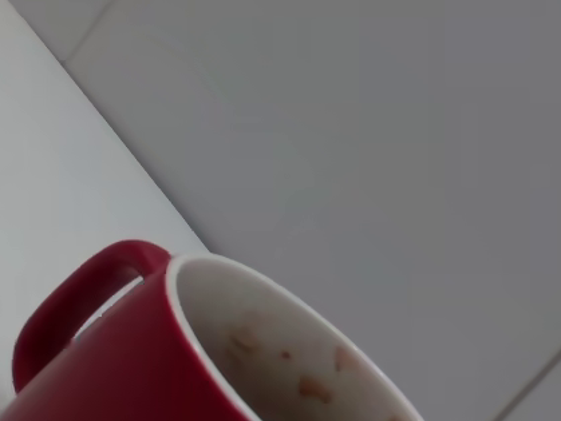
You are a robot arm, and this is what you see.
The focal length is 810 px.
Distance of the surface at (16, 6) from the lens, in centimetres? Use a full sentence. The distance between the lens and the surface at (16, 6) is 75.6 centimetres.
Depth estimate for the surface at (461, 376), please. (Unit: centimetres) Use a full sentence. The estimated depth of the surface at (461, 376) from the camera is 43.7 centimetres.
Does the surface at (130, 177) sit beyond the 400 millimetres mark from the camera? yes
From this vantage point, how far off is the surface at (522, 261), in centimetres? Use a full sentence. The depth of the surface at (522, 261) is 43.0 centimetres.
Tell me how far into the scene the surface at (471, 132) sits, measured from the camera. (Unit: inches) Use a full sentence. From the viewpoint of this photo, the surface at (471, 132) is 18.2 inches away.
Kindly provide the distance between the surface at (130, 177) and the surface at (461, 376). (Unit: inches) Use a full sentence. The distance separating the surface at (130, 177) and the surface at (461, 376) is roughly 10.5 inches.
